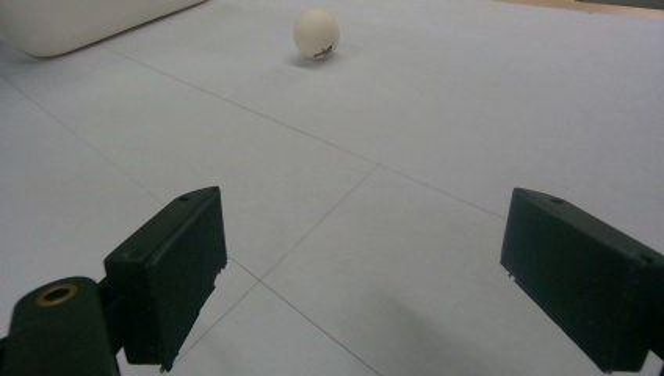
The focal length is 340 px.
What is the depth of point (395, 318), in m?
0.133
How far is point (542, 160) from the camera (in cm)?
18.9
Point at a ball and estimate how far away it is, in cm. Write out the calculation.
Position in the image: (315, 32)
Edges: (293, 35), (339, 35)
Span in the image = 339 - 293 = 46 px
Actual span ~ 3.8 cm
Depth = focal length * actual span / span in the image = 340 * 3.8 / 46 = 28.1 cm
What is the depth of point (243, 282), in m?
0.149
